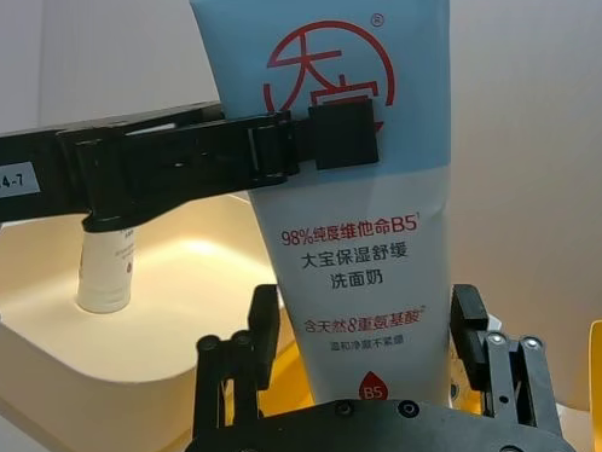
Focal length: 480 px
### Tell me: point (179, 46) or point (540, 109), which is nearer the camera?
Point (540, 109) is closest.

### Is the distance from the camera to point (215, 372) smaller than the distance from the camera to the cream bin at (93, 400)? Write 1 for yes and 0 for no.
1

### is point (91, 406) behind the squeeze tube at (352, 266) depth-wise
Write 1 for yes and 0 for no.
1

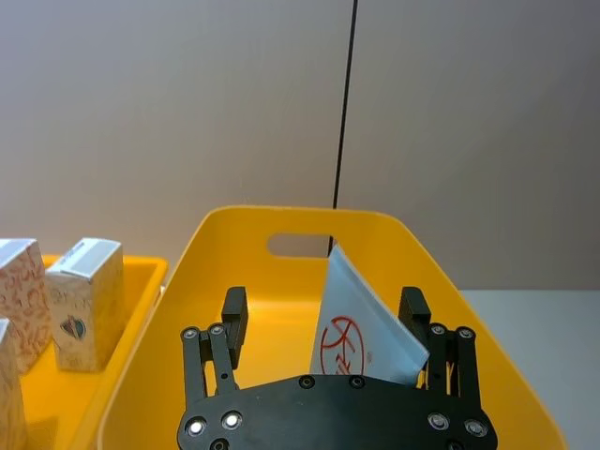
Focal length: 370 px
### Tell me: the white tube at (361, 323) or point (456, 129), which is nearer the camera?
The white tube at (361, 323) is closest.

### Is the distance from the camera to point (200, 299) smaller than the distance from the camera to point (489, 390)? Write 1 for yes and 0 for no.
0

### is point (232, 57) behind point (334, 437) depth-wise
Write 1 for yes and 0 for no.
1

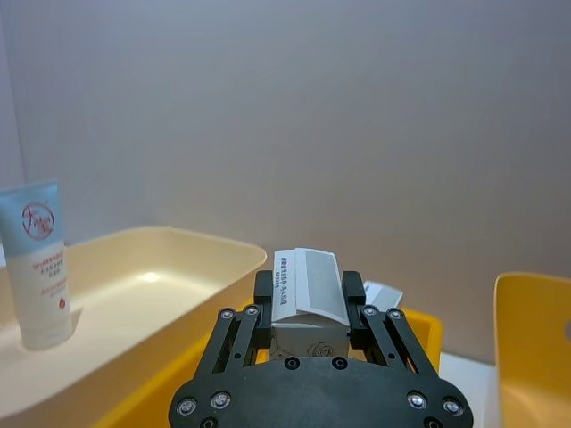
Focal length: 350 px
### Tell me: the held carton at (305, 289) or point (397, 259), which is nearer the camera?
The held carton at (305, 289) is closest.

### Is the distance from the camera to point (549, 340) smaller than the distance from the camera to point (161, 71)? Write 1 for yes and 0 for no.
1

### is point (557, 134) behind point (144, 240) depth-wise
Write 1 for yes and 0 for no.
0

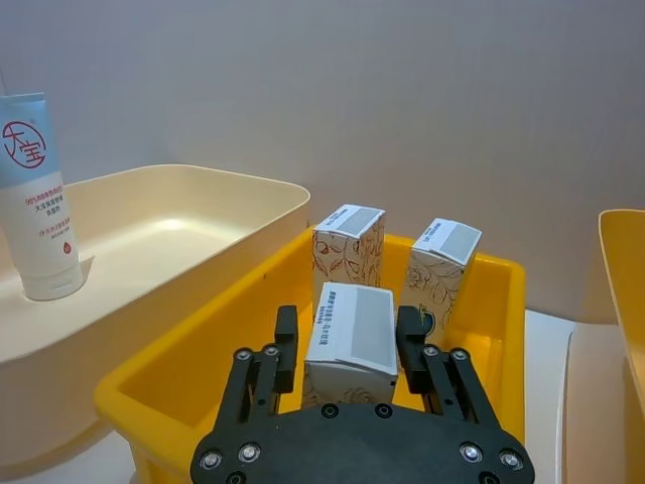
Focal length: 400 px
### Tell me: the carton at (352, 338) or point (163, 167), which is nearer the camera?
The carton at (352, 338) is closest.

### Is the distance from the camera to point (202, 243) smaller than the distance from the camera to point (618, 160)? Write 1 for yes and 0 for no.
0

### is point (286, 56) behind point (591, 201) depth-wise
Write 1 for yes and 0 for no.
1

